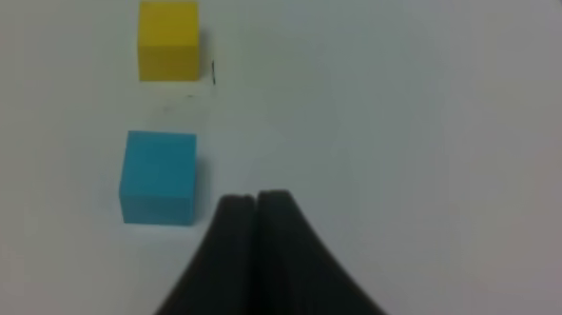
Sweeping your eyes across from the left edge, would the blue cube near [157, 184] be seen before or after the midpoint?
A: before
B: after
A: before
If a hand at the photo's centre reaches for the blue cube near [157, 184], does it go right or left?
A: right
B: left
B: left
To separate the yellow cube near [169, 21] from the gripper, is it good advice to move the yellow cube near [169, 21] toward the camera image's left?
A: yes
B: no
A: yes
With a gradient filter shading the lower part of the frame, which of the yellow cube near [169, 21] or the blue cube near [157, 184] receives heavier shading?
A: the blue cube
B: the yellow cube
A: the blue cube
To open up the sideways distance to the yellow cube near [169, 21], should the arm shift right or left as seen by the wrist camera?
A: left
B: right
B: right
